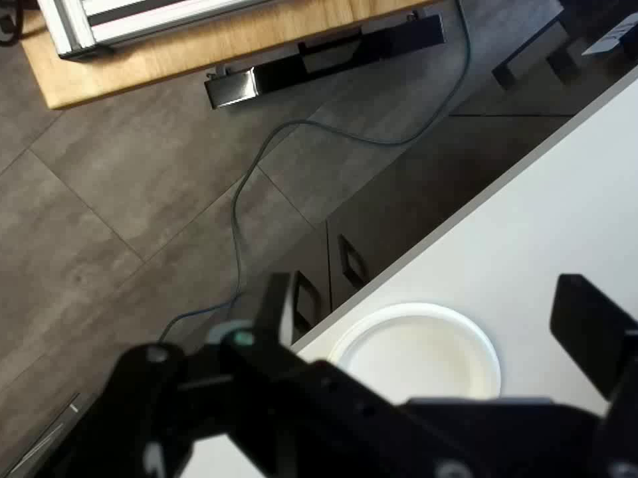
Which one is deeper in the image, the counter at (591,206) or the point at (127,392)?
counter at (591,206)

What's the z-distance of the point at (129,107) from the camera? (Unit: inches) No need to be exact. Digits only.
56

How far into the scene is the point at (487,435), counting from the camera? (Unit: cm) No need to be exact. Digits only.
9

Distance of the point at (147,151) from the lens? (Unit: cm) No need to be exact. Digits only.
145

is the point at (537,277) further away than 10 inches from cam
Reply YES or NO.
YES

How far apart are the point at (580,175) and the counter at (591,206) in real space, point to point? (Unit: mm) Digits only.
41

